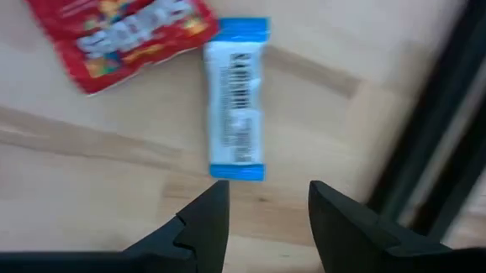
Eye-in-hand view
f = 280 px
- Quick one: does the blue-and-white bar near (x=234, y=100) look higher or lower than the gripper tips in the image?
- The blue-and-white bar near (x=234, y=100) is higher in the image.
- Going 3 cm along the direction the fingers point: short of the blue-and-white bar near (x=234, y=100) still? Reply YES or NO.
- YES.
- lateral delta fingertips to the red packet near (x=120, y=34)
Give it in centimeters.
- Probably 7.3 cm left.
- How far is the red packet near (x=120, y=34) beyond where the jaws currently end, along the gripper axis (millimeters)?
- Around 47 mm forward.
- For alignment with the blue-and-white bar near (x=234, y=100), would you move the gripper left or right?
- I'm going with left.
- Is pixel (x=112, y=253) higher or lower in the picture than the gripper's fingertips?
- Pixel (x=112, y=253) is lower in the picture.
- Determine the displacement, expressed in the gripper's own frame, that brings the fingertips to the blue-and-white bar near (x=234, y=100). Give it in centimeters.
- The gripper should go 2.0 cm left, 2.7 cm up and 6.0 cm forward.
